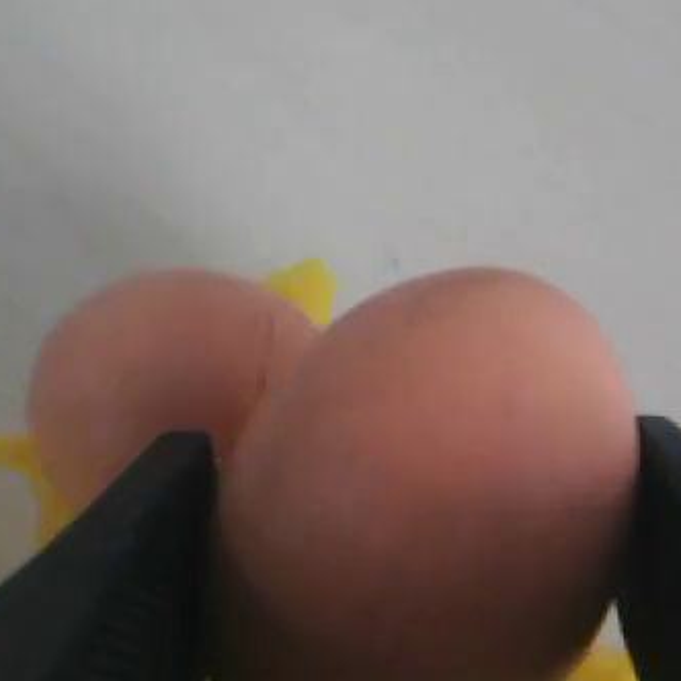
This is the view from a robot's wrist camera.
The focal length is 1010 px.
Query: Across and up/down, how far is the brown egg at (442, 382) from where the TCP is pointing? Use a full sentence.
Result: For the TCP to aim directly at the brown egg at (442, 382), the required in-plane correction is 0.002 meters right and 0.024 meters up.
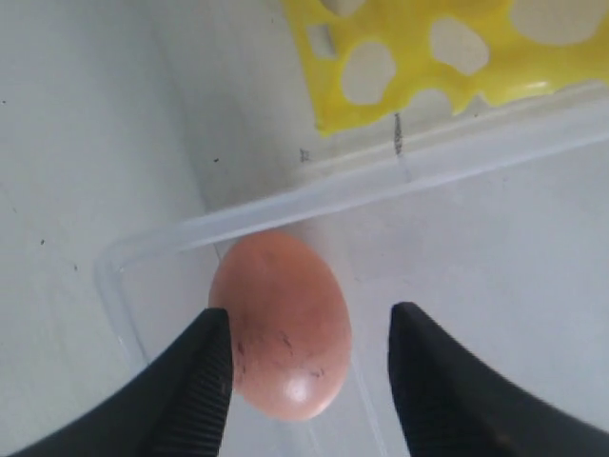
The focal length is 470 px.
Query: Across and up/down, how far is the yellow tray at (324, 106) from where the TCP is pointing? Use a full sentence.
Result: For the TCP to aim directly at the yellow tray at (324, 106), the required in-plane correction is 0.005 meters right and 0.054 meters up.
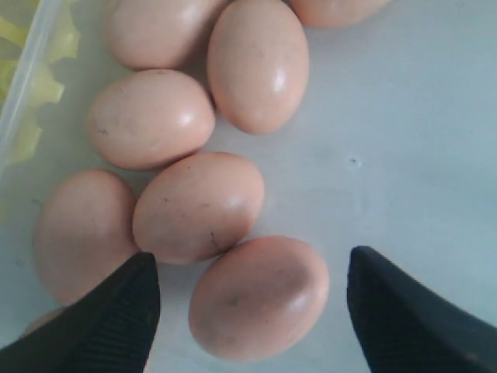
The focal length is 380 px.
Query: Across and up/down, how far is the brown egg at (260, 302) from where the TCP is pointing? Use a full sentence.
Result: For the TCP to aim directly at the brown egg at (260, 302), the required in-plane correction is 0.003 meters right and 0.019 meters down.
